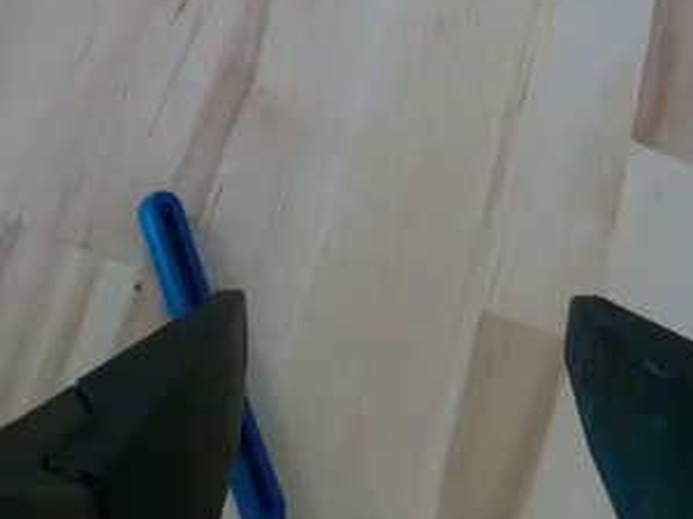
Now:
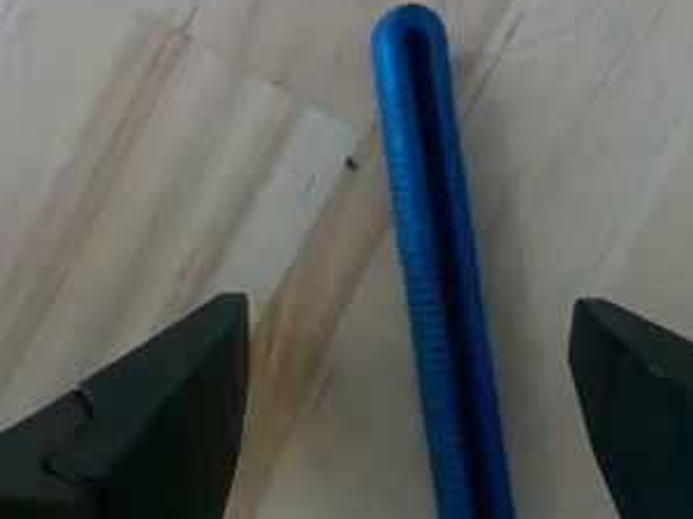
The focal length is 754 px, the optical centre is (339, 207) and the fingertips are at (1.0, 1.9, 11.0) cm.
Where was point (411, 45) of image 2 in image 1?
[163, 212]
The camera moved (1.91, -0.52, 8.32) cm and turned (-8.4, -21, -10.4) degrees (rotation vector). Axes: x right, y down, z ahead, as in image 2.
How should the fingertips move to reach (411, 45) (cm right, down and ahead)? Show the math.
In image 1: (163, 212)
Lens distortion: small
Corrected for the turn = (163, 212) rotated by (8.4, 21, 10.4) degrees = (454, 94)
Parallax in y = 94 − 45 = 49 px
Pixels from centre = 94 − 207 = -113 px
Depth = (focal length × move down − pixels from centre × move ahead) / parallax = (754 × (-0.52) − (-113) × 8.32) / 49 = (-392.08 − (-940.16)) / 49 = 548.08 / 49 = 11.2 cm
Right of the camera = (x − centre x) × depth / focal length = (411 − 339) × 11.2 / 754 = 1.1 cm
Down from the camera = (y − centre y) × depth / focal length = (45 − 207) × 11.2 / 754 = -2.4 cm
From the fingertips = (right, down, depth) − fingertips = (1.1, -2.4, 11.2) − (1.0, 1.9, 11.0) = (0.1, -4.3, 0.2) cm
Would closing now pinch that exact spot? no
